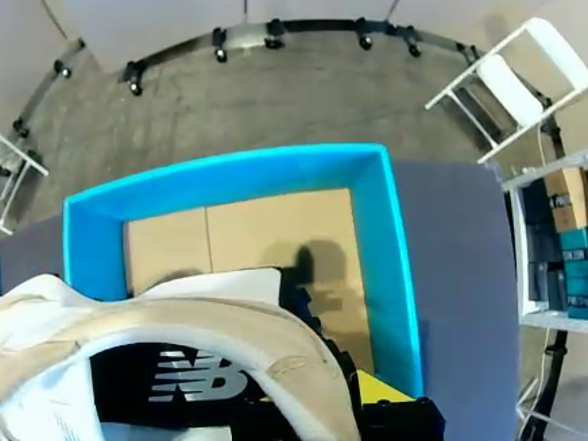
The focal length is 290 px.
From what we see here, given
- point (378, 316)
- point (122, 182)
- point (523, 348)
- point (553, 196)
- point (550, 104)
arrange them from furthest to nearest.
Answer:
point (550, 104) > point (523, 348) > point (553, 196) > point (378, 316) > point (122, 182)

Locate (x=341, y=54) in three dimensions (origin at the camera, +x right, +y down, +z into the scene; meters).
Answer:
(0.230, -0.971, 1.428)

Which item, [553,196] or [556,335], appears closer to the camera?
[553,196]

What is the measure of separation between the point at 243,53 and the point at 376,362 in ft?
5.275

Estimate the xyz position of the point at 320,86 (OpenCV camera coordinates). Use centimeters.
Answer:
(11.1, -69.9, 136.1)

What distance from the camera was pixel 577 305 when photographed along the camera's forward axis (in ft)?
2.454

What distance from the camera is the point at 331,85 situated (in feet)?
4.489

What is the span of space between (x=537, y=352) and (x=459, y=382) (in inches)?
60.28

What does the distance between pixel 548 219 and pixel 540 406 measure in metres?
1.347

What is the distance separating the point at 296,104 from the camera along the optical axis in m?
1.328

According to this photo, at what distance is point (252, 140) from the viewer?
4.172ft

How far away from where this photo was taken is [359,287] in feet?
1.280

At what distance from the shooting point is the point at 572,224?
78.9 centimetres

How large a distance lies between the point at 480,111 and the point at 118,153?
2.102 metres

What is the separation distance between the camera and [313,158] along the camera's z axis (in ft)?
0.969

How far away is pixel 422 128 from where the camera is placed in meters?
1.357

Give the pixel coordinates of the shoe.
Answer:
(93, 343)

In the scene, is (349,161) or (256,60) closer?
(349,161)
